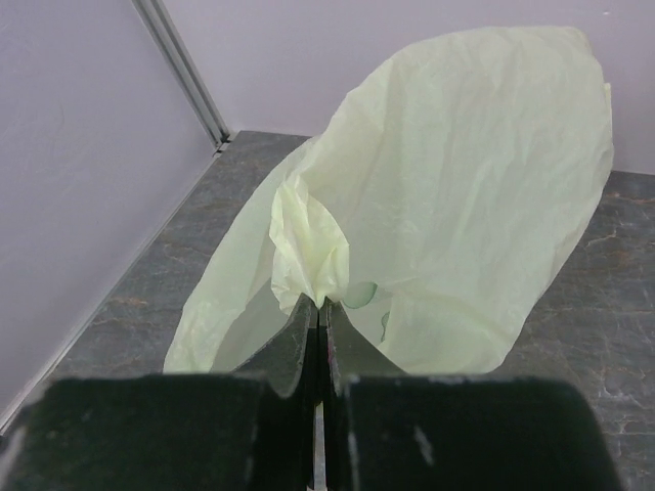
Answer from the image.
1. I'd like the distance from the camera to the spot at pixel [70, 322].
23.6 in
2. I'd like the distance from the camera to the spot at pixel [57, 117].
21.6 in
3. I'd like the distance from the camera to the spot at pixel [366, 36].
20.6 in
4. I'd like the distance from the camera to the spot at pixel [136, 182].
26.8 in
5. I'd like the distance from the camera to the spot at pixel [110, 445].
1.2 in
